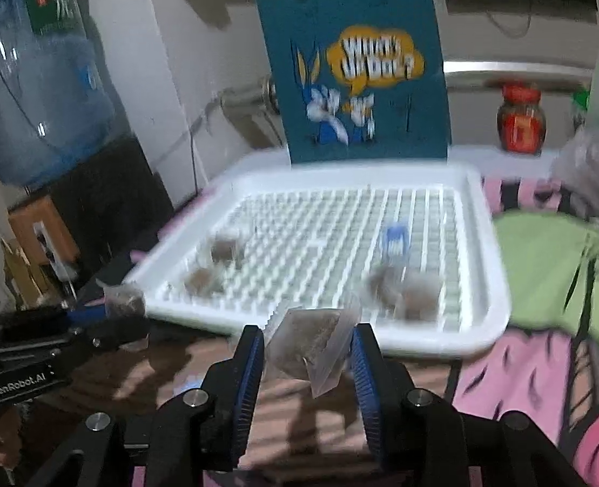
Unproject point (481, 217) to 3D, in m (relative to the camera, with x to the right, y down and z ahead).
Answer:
(0.155, -0.023, 0.253)

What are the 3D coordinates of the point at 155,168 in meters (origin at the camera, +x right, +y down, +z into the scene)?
(-0.303, -0.159, 0.642)

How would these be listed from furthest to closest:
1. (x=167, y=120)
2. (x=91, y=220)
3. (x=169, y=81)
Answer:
(x=167, y=120), (x=169, y=81), (x=91, y=220)

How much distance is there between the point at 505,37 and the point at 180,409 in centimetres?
171.3

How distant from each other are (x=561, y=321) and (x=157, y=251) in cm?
37.3

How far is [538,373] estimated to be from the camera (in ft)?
0.521

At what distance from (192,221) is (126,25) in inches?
17.59

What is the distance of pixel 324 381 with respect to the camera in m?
0.118

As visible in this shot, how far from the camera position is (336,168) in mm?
402

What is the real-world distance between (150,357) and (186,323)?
0.059 metres

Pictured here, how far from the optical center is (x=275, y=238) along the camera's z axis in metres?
0.343

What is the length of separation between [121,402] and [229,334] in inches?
4.31

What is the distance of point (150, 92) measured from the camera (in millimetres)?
538

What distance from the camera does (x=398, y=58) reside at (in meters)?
0.401

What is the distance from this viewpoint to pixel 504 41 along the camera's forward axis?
3.594 ft

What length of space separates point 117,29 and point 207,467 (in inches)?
27.67

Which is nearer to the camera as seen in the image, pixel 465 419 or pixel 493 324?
pixel 465 419

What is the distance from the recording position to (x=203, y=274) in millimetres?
285

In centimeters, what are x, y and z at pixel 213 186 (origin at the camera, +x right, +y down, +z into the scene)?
(-15.2, -10.1, 56.8)

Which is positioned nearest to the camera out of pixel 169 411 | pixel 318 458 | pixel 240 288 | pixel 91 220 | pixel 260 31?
pixel 169 411

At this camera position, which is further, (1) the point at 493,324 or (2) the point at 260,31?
(2) the point at 260,31

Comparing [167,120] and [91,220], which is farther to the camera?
[167,120]

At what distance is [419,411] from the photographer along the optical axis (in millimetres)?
68
